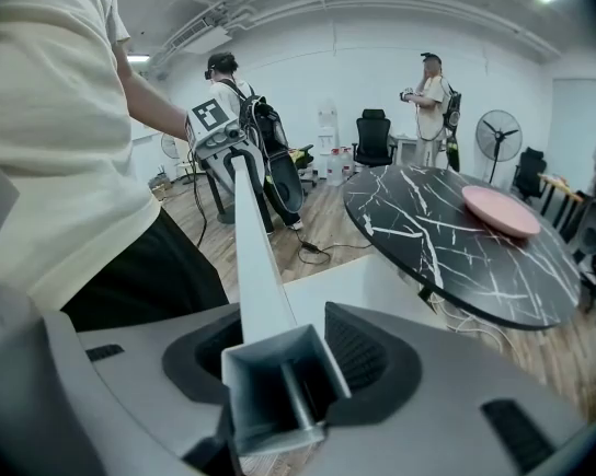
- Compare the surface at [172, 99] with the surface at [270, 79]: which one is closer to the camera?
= surface at [270, 79]
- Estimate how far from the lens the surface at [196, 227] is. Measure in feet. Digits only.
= 6
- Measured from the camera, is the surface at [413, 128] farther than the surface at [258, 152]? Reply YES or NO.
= YES
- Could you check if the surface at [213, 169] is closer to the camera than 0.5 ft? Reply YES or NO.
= NO
